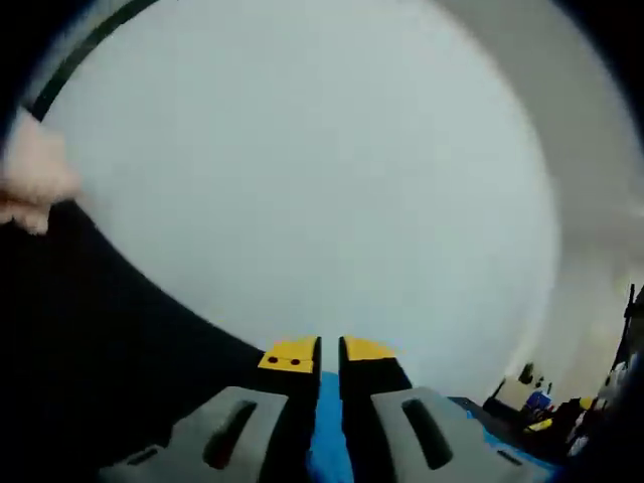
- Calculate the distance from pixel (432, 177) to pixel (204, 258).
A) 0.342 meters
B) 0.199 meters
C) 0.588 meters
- A
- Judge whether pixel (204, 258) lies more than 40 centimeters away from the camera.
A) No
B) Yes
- A
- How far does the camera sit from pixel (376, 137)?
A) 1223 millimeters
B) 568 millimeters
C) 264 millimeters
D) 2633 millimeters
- C
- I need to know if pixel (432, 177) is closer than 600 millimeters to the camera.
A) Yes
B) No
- A
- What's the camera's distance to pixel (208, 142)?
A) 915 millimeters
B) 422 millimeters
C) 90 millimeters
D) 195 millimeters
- D
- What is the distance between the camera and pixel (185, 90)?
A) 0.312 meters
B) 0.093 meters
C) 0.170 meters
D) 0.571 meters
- C
